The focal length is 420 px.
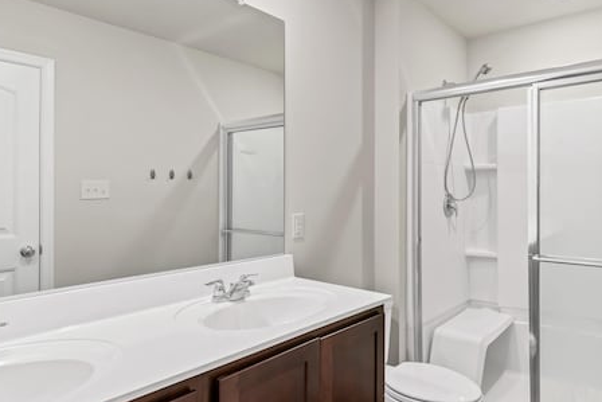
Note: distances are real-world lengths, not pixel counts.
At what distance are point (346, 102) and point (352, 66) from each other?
0.73ft

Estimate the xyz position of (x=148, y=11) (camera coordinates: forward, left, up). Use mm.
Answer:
(1523, 529, 669)

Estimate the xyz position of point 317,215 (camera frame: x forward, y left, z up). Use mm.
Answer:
(2084, -91, -71)

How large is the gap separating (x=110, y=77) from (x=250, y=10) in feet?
2.18

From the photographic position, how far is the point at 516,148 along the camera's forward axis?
2.57 m

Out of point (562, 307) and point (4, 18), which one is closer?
point (4, 18)

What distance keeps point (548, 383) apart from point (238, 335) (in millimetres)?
1741

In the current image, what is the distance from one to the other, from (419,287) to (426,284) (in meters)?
0.07

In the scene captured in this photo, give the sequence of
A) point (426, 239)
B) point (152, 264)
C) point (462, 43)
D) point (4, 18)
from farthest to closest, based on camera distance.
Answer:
point (462, 43) > point (426, 239) > point (152, 264) > point (4, 18)

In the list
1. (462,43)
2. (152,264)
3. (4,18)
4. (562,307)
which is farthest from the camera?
(462,43)

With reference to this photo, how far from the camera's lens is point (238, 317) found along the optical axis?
156 cm

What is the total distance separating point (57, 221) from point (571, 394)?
2348 millimetres

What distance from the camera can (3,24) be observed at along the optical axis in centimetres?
123

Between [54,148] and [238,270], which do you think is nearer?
[54,148]

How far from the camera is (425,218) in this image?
96.1 inches

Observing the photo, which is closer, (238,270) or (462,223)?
(238,270)

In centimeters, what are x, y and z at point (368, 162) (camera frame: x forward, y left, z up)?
(242, -40, 23)

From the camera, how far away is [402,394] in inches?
71.7

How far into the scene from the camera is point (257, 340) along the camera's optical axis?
1.14m

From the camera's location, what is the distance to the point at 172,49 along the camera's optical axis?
1.59m

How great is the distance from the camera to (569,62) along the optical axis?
8.44 ft

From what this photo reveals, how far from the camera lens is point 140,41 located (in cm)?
151

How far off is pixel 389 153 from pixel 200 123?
3.74ft
